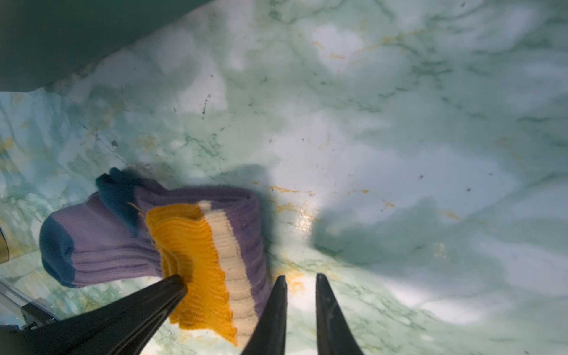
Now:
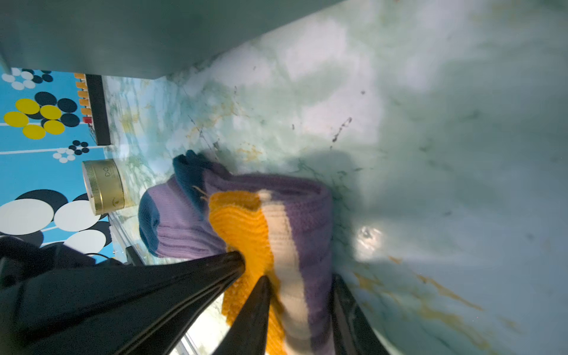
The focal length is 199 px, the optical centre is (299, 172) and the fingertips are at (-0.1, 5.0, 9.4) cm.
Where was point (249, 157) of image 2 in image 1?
[147, 145]
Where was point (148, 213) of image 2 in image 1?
[55, 241]
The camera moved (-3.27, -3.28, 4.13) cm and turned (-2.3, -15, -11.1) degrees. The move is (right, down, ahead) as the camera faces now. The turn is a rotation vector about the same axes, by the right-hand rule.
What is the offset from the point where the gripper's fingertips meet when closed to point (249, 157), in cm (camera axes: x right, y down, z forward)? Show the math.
Same point in image 1: (147, 145)
Lens distortion: small
Without the rotation = (147, 145) rotated by (2.3, 15, 11.1) degrees = (223, 121)
Shift in y = 121 - 157 = -36 px
Pixels from centre = 121 - 172 = -51 px
Depth = (focal length × move down - pixels from centre × move ahead) / shift = (199 × (-3.28) - (-51) × 4.13) / (-36) = (-652.72 - (-210.63)) / (-36) = -442.09 / (-36) = 12.3 cm
Right of the camera = (x - centre x) × depth / focal length = (249 - 299) × 12.3 / 199 = -3.1 cm
Down from the camera = (y - centre y) × depth / focal length = (157 - 172) × 12.3 / 199 = -0.9 cm
From the fingertips = (right, down, depth) - fingertips = (-3.1, -0.9, 12.3) - (-0.1, 5.0, 9.4) = (-3.0, -5.9, 2.9) cm
Would closing now pinch that exact spot? no
